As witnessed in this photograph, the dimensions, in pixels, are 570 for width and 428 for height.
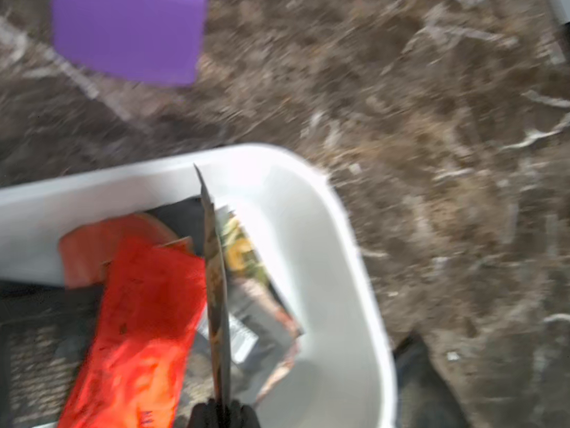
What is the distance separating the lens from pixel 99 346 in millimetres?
160

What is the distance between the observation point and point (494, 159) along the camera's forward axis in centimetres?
37.3

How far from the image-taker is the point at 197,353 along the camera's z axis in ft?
0.617

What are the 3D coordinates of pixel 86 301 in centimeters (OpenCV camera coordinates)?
(-10.7, 4.4, 17.5)

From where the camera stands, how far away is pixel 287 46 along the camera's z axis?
0.294 m

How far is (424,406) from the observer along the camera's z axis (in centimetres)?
27.0

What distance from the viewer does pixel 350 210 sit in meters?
0.284

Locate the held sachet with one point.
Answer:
[214, 271]

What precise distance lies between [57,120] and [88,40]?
0.049 metres

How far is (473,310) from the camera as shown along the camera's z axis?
1.035ft

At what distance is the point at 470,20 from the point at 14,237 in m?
0.461

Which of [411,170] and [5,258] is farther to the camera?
[411,170]

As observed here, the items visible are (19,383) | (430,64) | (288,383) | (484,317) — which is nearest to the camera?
(19,383)

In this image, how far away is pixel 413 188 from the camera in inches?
12.54

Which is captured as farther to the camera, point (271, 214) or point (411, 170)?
point (411, 170)

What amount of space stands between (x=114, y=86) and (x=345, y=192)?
7.21 inches

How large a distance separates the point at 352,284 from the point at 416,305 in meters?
0.120

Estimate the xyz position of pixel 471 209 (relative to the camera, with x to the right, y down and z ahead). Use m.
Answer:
(0.164, -0.003, 0.343)
